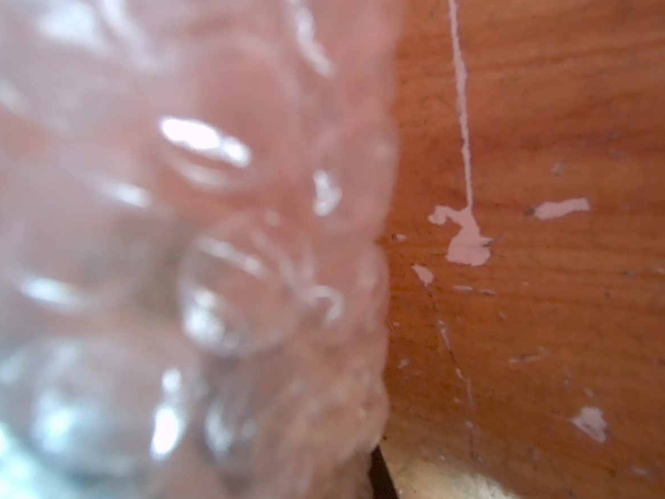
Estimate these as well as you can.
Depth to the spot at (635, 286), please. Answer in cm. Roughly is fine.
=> 7 cm
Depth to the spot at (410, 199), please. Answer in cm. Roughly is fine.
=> 10 cm
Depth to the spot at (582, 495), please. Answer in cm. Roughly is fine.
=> 8 cm
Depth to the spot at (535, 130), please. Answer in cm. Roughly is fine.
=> 8 cm
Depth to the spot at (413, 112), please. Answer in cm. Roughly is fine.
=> 9 cm
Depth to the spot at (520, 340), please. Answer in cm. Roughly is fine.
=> 9 cm
